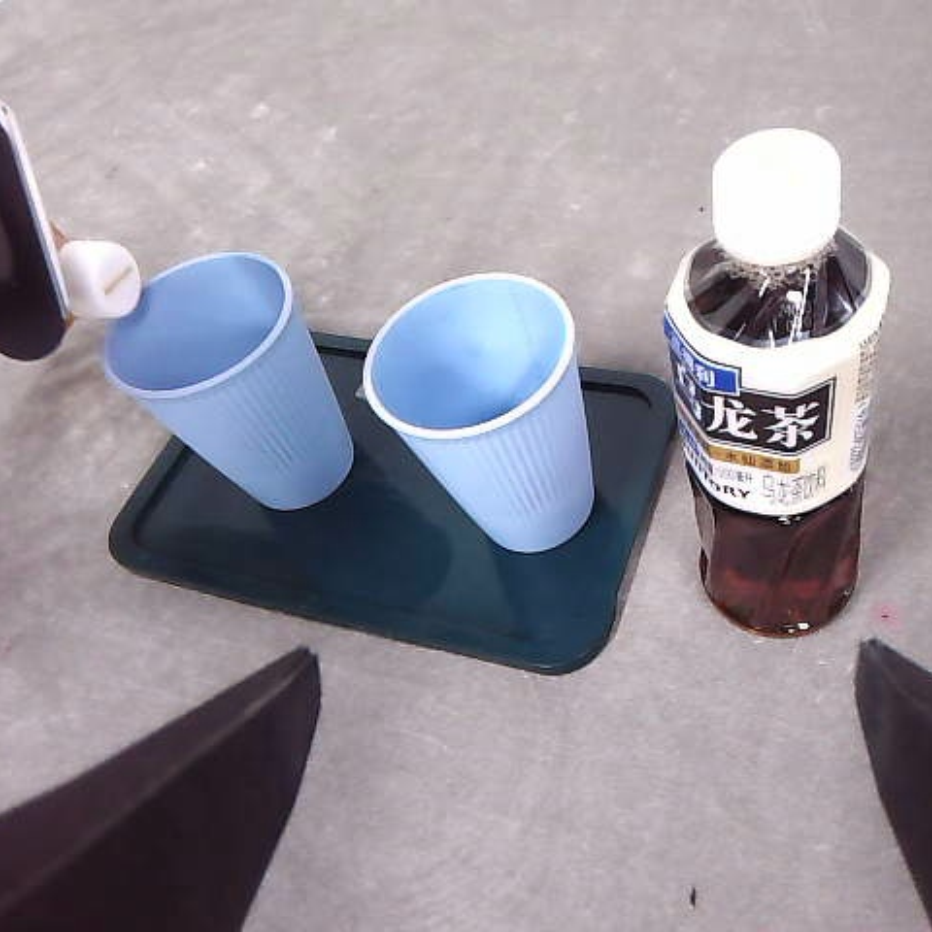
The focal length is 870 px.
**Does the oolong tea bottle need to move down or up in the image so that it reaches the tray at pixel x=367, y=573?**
down

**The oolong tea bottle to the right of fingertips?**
yes

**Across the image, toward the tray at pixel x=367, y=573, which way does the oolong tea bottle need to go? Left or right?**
left

